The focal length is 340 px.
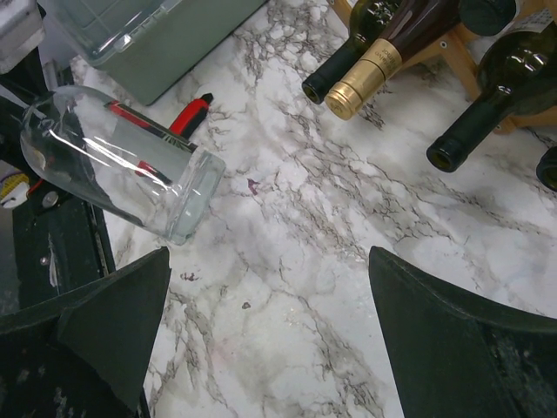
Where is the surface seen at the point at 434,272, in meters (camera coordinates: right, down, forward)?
(0.147, 0.058, 0.325)

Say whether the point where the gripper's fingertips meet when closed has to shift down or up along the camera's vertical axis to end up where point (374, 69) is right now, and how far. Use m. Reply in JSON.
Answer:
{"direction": "up", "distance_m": 0.130}

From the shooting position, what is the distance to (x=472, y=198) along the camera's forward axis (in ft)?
1.127

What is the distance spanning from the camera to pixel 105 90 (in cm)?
61.6

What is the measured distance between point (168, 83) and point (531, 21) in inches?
18.74

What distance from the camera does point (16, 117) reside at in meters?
0.279

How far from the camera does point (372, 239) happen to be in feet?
1.170

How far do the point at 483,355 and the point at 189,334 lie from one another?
0.356 meters

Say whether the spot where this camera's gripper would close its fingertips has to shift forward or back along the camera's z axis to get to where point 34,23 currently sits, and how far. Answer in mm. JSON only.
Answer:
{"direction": "forward", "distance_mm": 35}

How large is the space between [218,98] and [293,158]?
0.576 ft

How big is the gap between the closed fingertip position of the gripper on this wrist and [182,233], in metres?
0.168

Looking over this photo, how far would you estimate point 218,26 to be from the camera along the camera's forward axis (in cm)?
54.0

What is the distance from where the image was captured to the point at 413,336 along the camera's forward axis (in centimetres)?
9.8

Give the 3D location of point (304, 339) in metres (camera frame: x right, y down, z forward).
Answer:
(0.023, 0.126, 0.336)

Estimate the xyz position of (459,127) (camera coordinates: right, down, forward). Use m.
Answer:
(0.147, -0.069, 0.280)

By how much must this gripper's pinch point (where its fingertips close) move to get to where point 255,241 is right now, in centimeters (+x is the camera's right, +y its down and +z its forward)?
(-2.4, 1.5, 24.7)

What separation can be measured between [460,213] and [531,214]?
61 millimetres

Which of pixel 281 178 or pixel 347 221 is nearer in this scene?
pixel 347 221

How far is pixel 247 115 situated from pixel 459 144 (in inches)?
11.62

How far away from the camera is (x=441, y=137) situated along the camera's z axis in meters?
0.284

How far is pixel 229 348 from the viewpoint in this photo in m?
0.354

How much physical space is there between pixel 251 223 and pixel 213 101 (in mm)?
221

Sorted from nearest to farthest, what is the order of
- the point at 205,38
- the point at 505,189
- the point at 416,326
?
the point at 416,326, the point at 505,189, the point at 205,38

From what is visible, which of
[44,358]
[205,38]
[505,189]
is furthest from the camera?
[205,38]

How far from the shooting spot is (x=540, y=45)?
0.884ft

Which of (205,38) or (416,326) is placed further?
(205,38)

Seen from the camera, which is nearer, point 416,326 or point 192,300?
point 416,326
